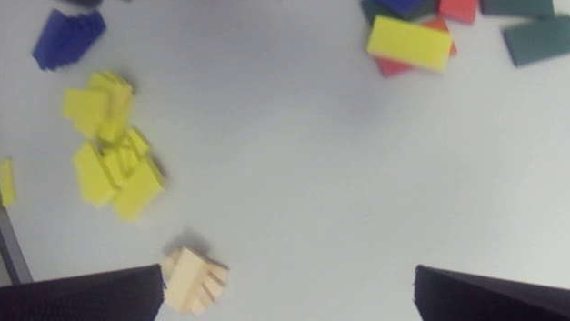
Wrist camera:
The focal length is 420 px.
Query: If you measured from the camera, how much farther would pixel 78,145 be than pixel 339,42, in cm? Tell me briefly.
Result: Roughly 7.1 centimeters farther from the camera.
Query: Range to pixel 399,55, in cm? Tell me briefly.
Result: I'd say 20.5 centimeters.
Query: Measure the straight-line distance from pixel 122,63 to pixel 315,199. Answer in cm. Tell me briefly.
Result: I'd say 17.7 centimeters.
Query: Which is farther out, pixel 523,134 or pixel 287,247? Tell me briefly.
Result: That would be pixel 287,247.
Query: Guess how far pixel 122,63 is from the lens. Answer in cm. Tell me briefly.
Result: 28.8 centimeters from the camera.
